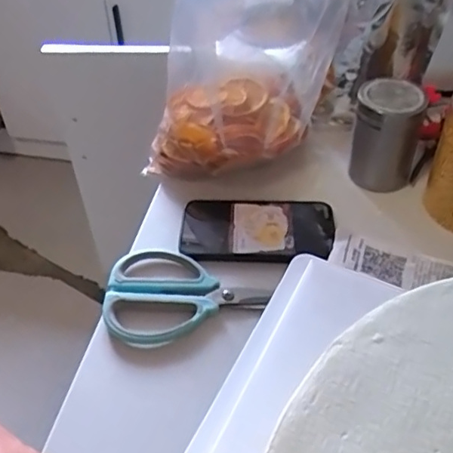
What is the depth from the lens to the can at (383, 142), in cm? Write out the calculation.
Edges: (395, 79), (378, 192)
Actual span across the view ~ 11.8 cm
Span in pixels = sqrt((395 - 378)**2 + (192 - 79)**2) = 114 px
Focal length ~ 540 px
Depth = focal length * actual span / span in pixels = 540 * 11.8 / 114 = 55.9 cm
